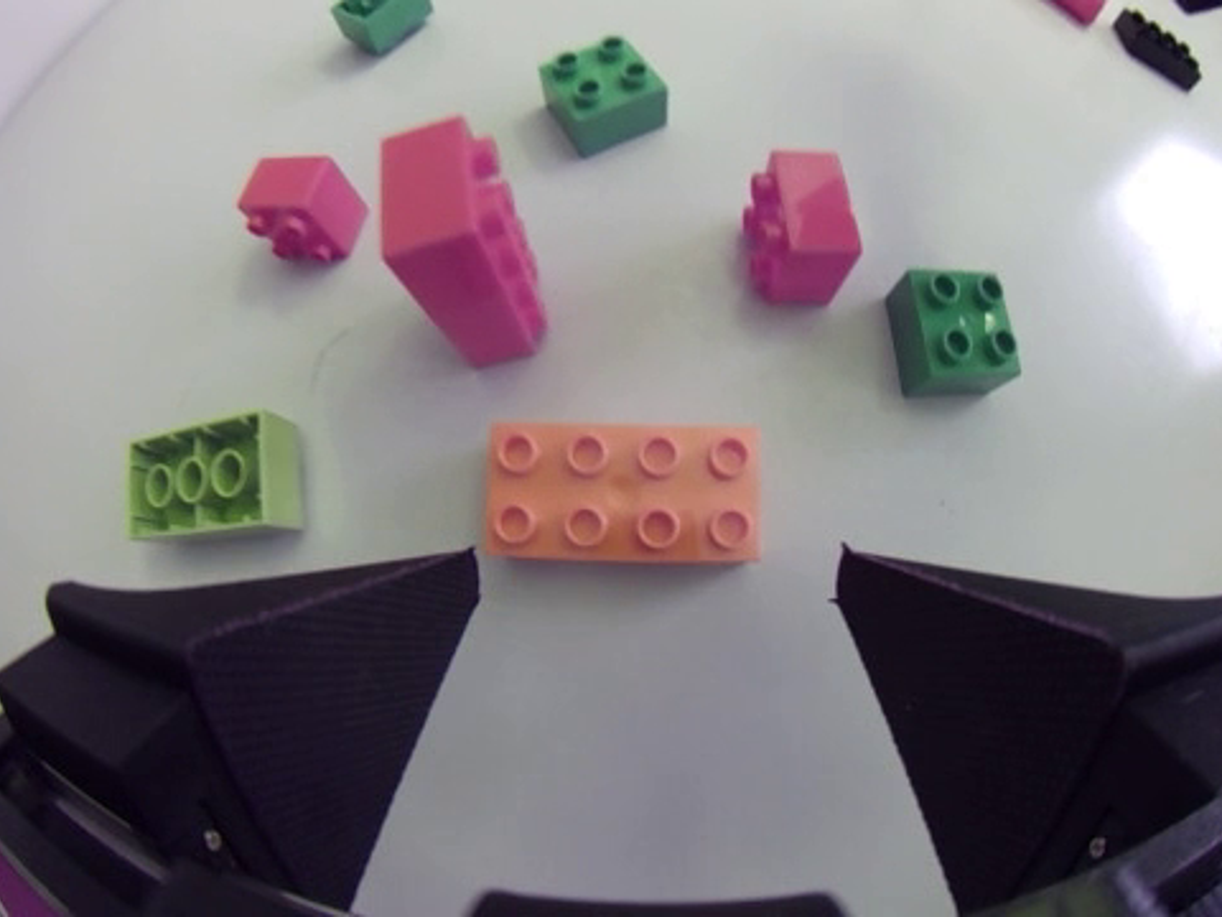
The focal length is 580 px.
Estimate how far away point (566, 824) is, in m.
0.13
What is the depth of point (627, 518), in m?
0.12
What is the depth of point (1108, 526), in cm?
14.4
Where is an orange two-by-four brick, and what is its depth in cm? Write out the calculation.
Position in the image: (625, 490)
Opposite edges: (487, 490), (760, 496)
Span in the image = sqrt((760 - 487)**2 + (496 - 490)**2) = 273 px
Real span ~ 6.1 cm
Distance = focal length * real span / span in the image = 580 * 6.1 / 273 = 13.0 cm
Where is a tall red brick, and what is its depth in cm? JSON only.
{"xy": [459, 235], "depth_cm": 9.6}
